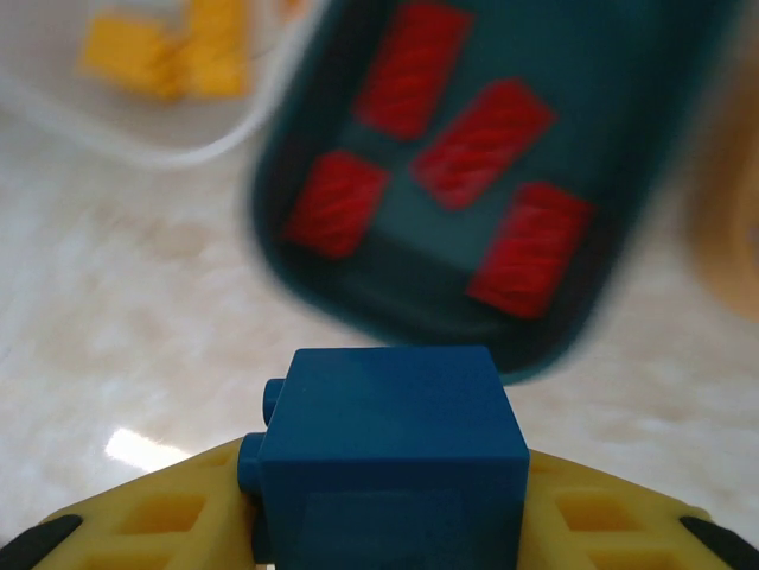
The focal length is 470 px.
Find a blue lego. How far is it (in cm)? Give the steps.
Pixel: (388, 463)
Opposite edges: (238, 458), (528, 458)
Size in pixels = 528 − 238 = 290 px
True size ≈ 4.4 cm
Depth = focal length × true size / size in pixels = 470 × 4.4 / 290 = 7.1 cm
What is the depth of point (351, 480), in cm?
6.6
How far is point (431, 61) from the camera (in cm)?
24.9
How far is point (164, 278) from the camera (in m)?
0.275
